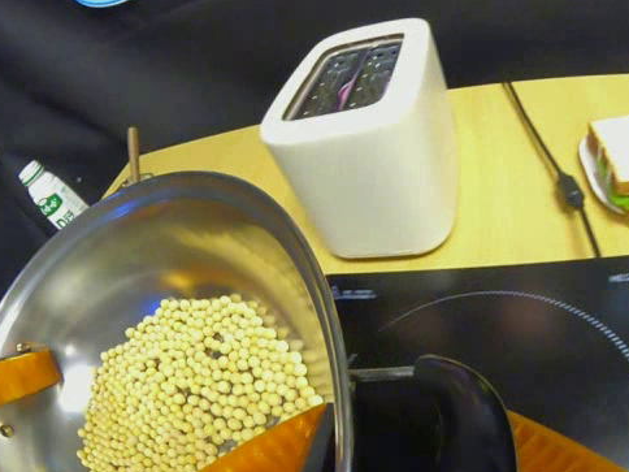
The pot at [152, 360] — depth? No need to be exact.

~23 cm

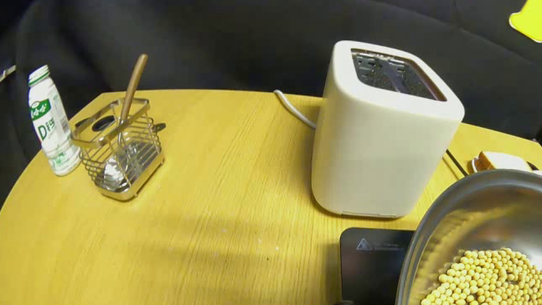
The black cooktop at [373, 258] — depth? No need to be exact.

~19 cm

